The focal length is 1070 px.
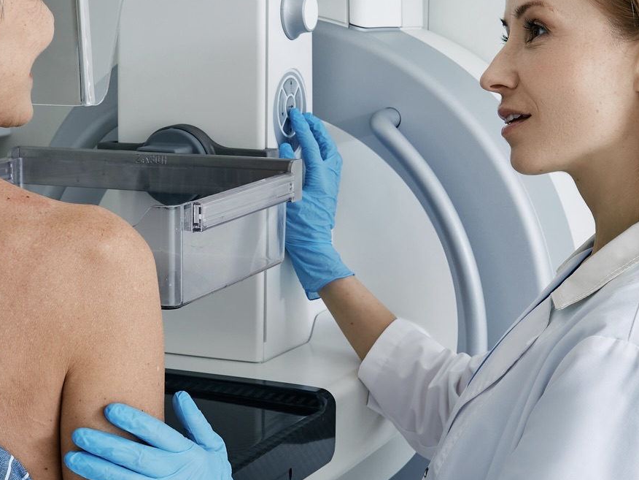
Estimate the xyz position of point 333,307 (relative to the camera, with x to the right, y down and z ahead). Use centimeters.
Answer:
(2, 10, 158)

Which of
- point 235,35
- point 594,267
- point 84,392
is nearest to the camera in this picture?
point 84,392

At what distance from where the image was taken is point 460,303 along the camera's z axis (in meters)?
1.61

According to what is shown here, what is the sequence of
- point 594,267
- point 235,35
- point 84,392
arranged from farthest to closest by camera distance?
point 235,35
point 594,267
point 84,392

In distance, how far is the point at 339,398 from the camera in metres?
1.43

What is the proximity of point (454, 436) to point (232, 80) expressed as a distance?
0.58 m

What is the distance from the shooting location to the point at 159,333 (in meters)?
0.90

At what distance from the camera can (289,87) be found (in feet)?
5.04

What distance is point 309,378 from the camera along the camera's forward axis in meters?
1.47

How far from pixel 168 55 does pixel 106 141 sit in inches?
6.5

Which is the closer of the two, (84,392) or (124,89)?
(84,392)

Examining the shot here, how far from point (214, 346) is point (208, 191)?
25cm

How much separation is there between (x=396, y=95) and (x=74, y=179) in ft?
1.64

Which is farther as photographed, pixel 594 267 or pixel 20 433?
pixel 594 267

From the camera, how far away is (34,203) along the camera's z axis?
862 millimetres

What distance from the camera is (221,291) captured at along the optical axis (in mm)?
1513

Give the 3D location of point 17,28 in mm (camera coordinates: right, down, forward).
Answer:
(-272, -190, 943)

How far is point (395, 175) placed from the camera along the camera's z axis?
162 centimetres

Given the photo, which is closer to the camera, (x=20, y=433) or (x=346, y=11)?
(x=20, y=433)

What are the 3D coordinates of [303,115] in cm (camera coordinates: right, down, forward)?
(-2, -18, 156)

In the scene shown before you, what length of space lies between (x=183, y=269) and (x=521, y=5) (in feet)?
1.54

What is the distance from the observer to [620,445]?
0.96 metres

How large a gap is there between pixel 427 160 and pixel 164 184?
418 millimetres
